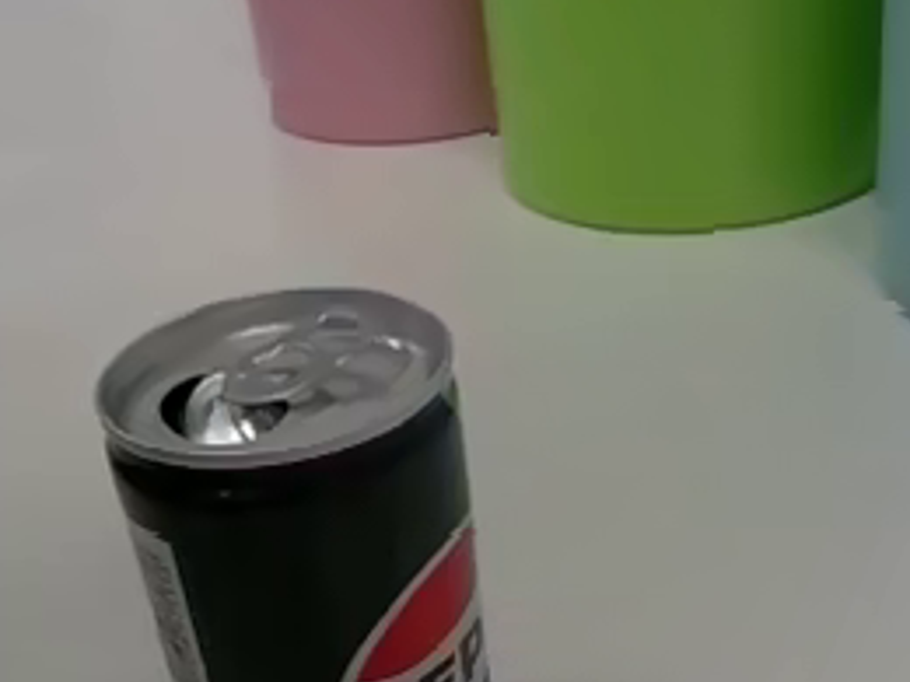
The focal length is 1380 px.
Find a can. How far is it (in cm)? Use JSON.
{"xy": [302, 529], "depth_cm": 18.9}
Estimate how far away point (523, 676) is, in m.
0.298
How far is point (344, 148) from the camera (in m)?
0.606
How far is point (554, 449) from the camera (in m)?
0.375
